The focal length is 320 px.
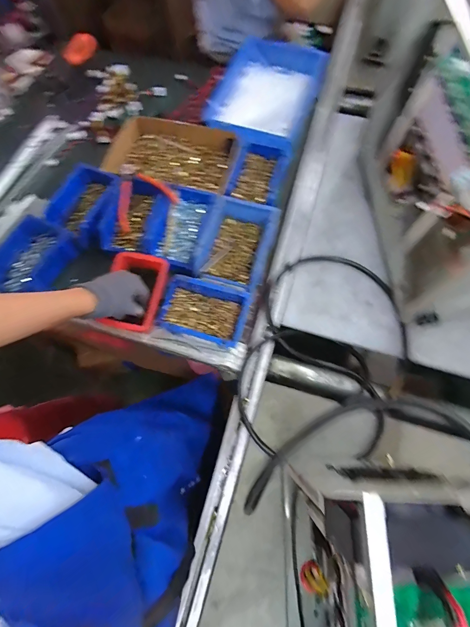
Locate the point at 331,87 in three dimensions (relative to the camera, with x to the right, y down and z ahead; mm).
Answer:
(254, -593, 838)

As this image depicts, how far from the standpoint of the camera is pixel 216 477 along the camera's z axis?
0.558 meters

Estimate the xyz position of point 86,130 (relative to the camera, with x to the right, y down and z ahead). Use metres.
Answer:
(-0.369, -0.456, 0.795)

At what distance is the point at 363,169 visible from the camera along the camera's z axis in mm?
736

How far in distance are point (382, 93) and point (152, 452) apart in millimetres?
808

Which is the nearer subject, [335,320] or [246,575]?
[246,575]

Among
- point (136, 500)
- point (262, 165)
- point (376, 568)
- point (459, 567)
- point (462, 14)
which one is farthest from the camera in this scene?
point (262, 165)

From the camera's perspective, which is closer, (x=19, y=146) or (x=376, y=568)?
(x=376, y=568)

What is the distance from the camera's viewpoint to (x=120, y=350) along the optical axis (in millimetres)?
1025

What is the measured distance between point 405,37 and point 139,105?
60.8 centimetres

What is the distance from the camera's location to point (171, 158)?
0.736 metres

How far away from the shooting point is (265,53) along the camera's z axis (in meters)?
0.787

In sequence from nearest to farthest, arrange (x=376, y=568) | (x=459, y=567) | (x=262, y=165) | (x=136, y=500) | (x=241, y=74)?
1. (x=376, y=568)
2. (x=459, y=567)
3. (x=136, y=500)
4. (x=262, y=165)
5. (x=241, y=74)

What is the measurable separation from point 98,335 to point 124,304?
50.7 cm

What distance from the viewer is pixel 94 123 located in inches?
31.48

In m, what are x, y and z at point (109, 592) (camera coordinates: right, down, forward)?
(-0.111, 0.248, 0.284)

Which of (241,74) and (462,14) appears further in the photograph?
(241,74)

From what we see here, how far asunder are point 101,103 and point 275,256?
0.603 m

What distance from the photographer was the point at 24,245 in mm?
651

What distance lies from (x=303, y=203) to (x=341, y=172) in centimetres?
12.6

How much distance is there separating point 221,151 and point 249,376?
509 millimetres

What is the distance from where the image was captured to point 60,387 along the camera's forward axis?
119.3 cm

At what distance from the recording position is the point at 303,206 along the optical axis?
2.398 ft
